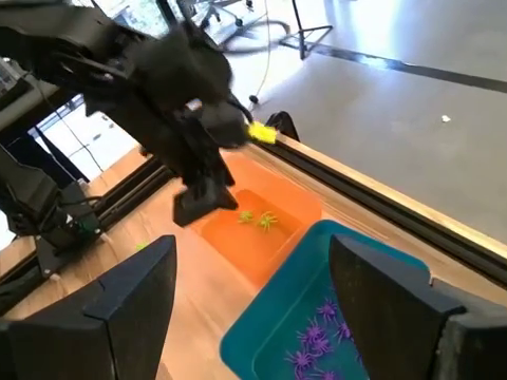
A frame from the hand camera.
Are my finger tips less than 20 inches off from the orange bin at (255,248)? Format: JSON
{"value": true}
